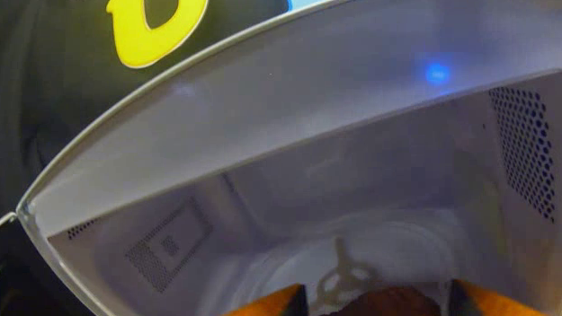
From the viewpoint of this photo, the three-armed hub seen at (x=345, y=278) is 23.3 cm away.
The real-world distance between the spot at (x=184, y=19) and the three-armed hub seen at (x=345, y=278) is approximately 56.7 cm.
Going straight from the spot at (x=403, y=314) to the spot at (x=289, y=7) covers 50.2 cm.
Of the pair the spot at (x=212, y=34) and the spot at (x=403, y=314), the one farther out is the spot at (x=212, y=34).
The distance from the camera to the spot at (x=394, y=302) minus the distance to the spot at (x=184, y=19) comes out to -33.6 cm.
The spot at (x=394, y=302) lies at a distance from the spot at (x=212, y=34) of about 53.4 cm.
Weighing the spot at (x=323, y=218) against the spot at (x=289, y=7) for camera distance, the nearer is the spot at (x=323, y=218).
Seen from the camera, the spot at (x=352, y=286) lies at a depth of 22.0 cm.
